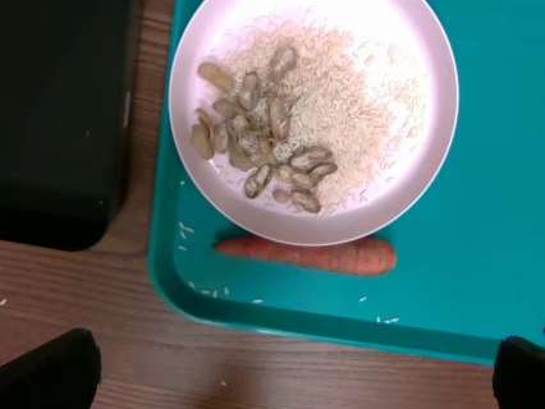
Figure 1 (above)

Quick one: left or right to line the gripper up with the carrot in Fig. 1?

right

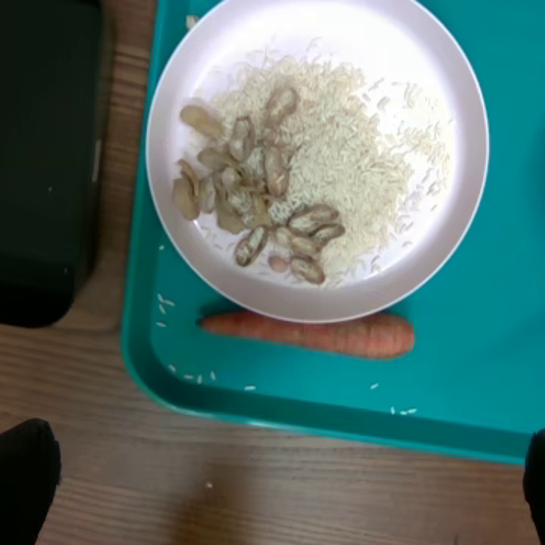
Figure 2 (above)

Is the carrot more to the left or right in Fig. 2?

right

